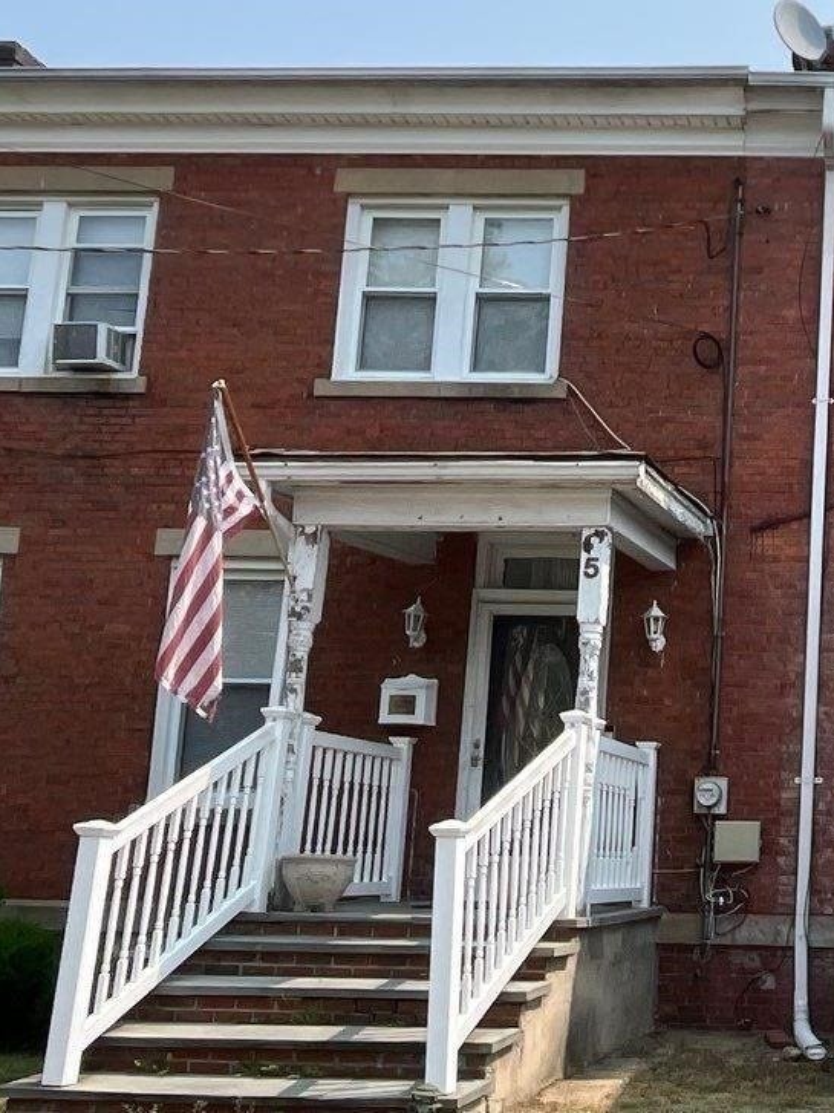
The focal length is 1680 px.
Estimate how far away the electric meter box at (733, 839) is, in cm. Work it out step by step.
Edges: (711, 842), (761, 842)
Actual span ≈ 31.7 cm
Span in the image = 761 − 711 = 50 px
Depth = focal length × actual span / span in the image = 1680 × 31.7 / 50 = 1065.1 cm
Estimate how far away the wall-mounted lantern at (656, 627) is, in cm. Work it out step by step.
Edges: (655, 600), (655, 655)
Actual span ≈ 35.8 cm
Span in the image = 655 − 600 = 55 px
Depth = focal length × actual span / span in the image = 1680 × 35.8 / 55 = 1093.5 cm
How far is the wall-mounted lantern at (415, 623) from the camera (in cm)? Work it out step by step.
Edges: (416, 597), (416, 649)
Actual span ≈ 34.8 cm
Span in the image = 649 − 597 = 52 px
Depth = focal length × actual span / span in the image = 1680 × 34.8 / 52 = 1124.3 cm
